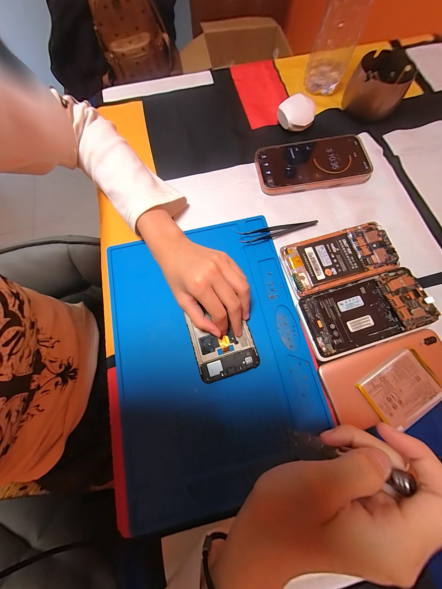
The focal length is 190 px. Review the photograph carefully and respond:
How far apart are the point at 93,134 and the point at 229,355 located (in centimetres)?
32.9

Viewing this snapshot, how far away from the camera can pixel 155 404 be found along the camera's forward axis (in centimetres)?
21.9

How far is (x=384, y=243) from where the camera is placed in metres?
0.252

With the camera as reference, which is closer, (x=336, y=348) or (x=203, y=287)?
(x=203, y=287)

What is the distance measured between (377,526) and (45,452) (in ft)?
1.337

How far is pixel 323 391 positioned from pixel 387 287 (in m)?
0.148

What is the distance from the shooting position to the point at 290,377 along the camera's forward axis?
22.5 centimetres

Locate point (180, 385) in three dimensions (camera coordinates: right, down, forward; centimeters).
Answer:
(-4.8, 10.6, 22.6)

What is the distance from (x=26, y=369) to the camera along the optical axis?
23.6 centimetres

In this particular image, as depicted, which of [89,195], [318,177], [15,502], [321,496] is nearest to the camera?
[321,496]

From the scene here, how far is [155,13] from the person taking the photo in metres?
0.737

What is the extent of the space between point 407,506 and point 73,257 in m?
0.555

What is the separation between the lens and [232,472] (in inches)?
7.87

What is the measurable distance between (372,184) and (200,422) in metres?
0.402

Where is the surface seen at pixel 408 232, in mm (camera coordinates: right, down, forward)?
(256, -85, 263)

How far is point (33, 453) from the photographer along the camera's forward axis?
0.276 meters

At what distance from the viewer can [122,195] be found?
9.46 inches

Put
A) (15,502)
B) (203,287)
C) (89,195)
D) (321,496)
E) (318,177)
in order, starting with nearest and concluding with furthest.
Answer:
(321,496) < (203,287) < (318,177) < (15,502) < (89,195)

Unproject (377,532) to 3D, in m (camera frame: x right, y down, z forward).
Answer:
(0.078, 0.119, 0.096)

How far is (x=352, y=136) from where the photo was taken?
0.984 ft

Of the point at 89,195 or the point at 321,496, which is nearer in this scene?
the point at 321,496

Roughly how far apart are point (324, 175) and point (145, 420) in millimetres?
399
